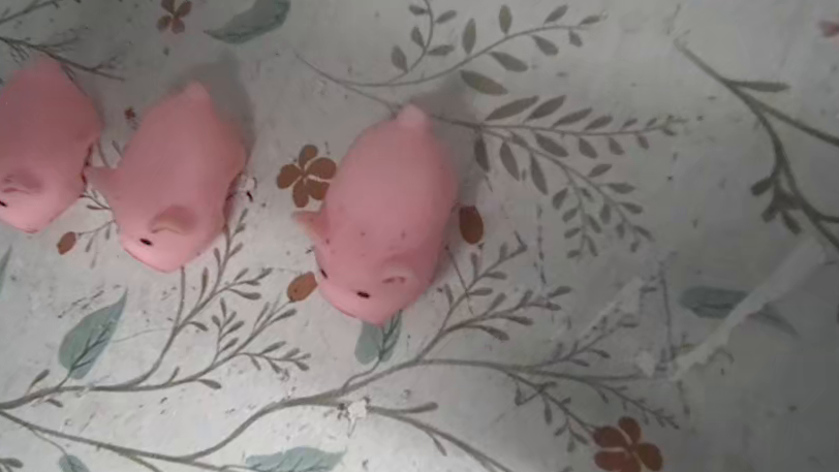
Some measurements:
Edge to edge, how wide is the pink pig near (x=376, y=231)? 30 millimetres
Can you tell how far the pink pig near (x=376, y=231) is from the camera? 162 millimetres
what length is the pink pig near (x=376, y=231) 43 millimetres
